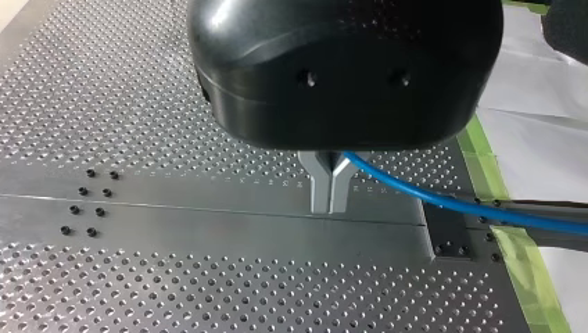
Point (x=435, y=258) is 0 mm above the table.
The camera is 443 mm above the table.
